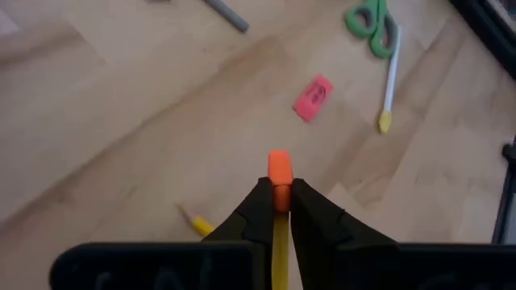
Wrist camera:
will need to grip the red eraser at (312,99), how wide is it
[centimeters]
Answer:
Just about 2 cm.
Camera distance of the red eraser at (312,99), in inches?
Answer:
Looks like 10 in.
